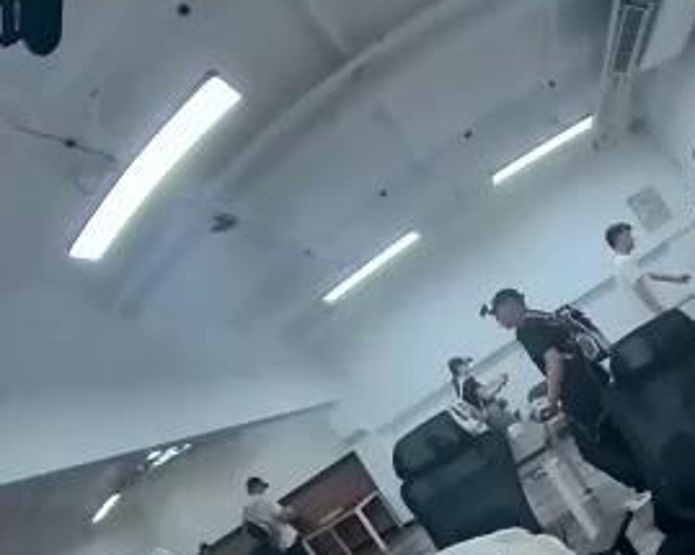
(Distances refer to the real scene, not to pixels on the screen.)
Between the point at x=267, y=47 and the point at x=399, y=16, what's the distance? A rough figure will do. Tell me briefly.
Somewhere around 0.9 m.
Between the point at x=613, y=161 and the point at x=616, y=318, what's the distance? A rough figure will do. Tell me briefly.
Somewhere around 2.1 m.
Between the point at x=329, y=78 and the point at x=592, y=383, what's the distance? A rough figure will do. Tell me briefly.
Somewhere around 2.5 m.
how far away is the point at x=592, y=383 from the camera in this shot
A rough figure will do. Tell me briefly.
Roughly 1.7 m from the viewpoint.
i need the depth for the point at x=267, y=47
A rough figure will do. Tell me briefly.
Approximately 2.5 m.
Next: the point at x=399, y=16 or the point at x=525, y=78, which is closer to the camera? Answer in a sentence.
The point at x=399, y=16 is nearer the lens.
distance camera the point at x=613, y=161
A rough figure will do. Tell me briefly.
Somewhere near 4.3 m.
